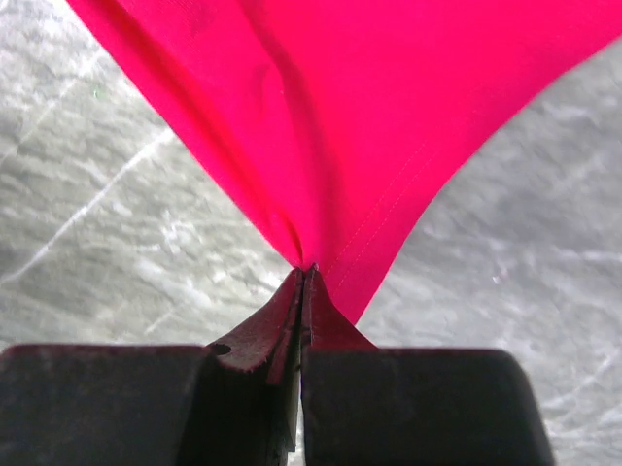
[request] Tell me how far into the scene the cloth located at <369, 116> sits, measured from the camera. A rough figure will do.
[reply] 167 mm.
[request] Calculate the distance from the cloth located at <369, 116> to the point at <219, 88>. A rough figure will do.
[reply] 66 mm.
[request] Farther one, the point at <219, 88> or the point at <392, 225>?
[reply] The point at <392, 225>.
[request] depth from camera for the point at <328, 245>
A rough figure will do.
[reply] 184 mm.
[request] Depth estimate for the point at <176, 201>, please. A rough figure will do.
[reply] 190 mm.
[request] How far off is the point at <477, 81> from whoever took this picture? A rough figure will do.
[reply] 154 mm.
[request] What's the depth to the point at <351, 200>? A rough figure will do.
[reply] 184 mm.
